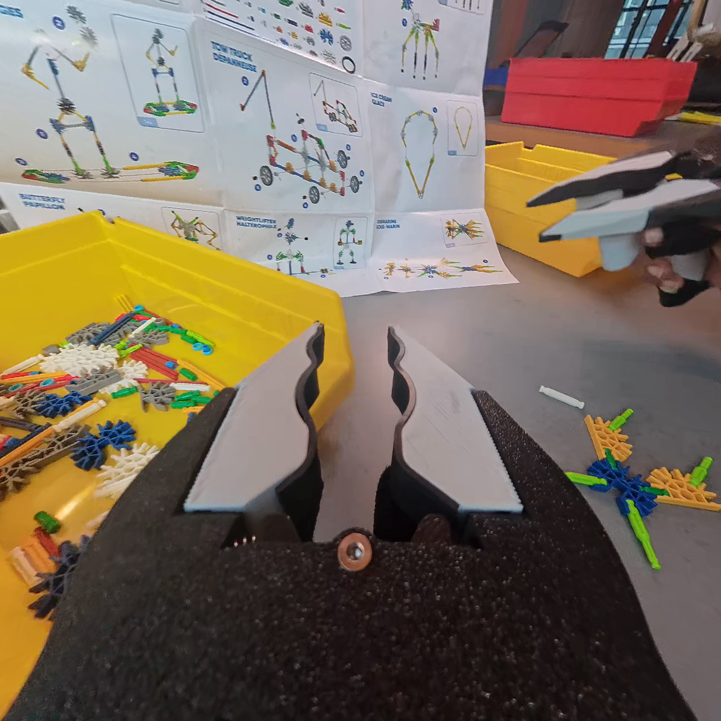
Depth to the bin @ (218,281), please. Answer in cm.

24.5 cm

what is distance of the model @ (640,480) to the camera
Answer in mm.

209 mm

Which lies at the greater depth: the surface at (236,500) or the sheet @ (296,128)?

the sheet @ (296,128)

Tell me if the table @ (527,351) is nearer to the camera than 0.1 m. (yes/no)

no

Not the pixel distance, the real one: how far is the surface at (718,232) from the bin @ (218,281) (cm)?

37.5 cm

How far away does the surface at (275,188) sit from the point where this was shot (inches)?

13.1 in

